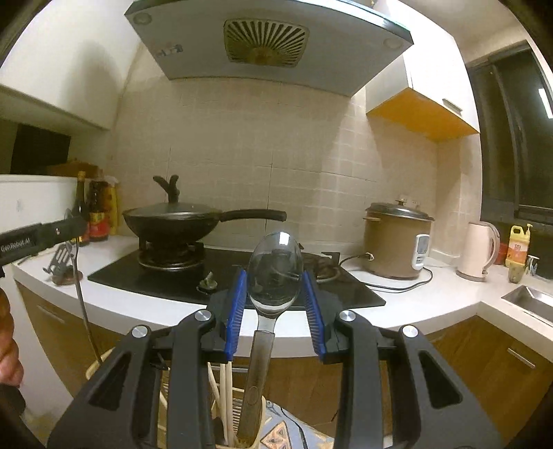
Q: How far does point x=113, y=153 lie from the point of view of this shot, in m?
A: Around 0.756m.
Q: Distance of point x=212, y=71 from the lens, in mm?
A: Looks like 732mm.
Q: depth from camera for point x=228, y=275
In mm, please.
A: 544mm from the camera.
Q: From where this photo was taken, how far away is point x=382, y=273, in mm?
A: The camera is 645mm from point x=382, y=273.
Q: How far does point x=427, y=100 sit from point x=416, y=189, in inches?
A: Approximately 20.2in.
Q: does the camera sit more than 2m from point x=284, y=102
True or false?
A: False.
